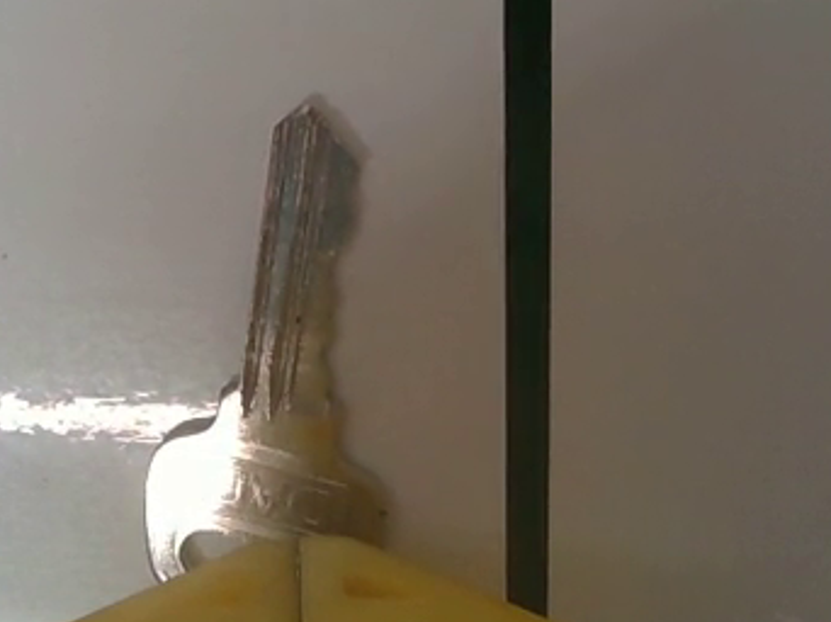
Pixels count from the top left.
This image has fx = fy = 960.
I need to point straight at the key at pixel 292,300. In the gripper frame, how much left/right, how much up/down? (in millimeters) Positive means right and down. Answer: (-1, -26)
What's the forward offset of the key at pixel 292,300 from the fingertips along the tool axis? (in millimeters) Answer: 12
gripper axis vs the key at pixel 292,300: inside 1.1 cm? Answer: No
